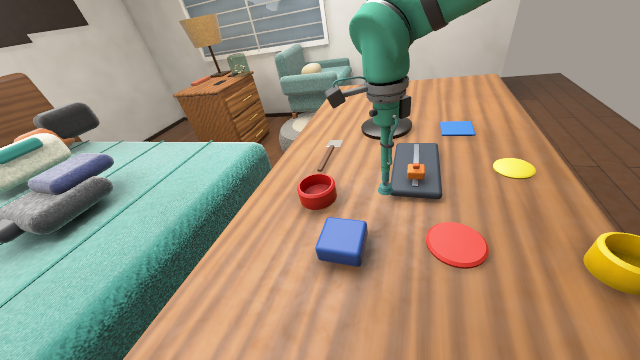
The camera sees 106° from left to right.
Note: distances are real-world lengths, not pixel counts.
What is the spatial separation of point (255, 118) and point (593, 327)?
8.794 feet

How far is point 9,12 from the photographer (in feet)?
7.326

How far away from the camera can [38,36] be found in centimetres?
242.0

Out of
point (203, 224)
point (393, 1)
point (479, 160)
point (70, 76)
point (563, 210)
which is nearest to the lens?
point (393, 1)

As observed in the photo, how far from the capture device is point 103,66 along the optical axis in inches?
115.54

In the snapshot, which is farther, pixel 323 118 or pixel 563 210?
pixel 323 118

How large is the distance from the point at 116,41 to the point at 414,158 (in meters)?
4.040

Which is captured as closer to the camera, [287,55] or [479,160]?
[479,160]

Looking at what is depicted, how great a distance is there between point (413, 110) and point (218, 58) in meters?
3.003

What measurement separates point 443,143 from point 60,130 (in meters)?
2.521

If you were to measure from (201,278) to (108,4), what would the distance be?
13.414 ft

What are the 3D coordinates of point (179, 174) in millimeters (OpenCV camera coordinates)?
(-759, -30, 1315)

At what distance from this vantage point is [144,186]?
4.190 ft

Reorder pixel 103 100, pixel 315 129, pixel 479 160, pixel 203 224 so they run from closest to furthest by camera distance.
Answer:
pixel 479 160
pixel 315 129
pixel 203 224
pixel 103 100

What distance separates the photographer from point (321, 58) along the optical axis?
2755 millimetres

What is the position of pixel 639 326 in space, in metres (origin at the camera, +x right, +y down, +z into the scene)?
(0.429, 0.197, 0.327)

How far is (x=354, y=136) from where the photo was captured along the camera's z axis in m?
0.891

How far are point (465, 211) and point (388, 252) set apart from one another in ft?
0.663

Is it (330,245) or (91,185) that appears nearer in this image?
(330,245)

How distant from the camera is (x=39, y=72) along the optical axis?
8.005ft

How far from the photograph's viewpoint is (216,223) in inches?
45.02

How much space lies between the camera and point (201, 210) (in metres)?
1.080

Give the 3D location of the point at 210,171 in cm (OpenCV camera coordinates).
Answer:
(-57.7, -4.5, 128.2)
